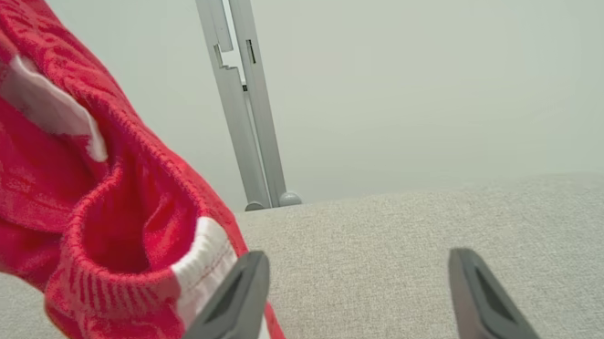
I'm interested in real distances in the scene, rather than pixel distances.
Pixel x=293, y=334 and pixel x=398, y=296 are 3.0 inches apart.
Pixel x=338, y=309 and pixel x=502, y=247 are 5.6 inches apart.
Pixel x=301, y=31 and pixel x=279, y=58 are 1.9 inches apart.
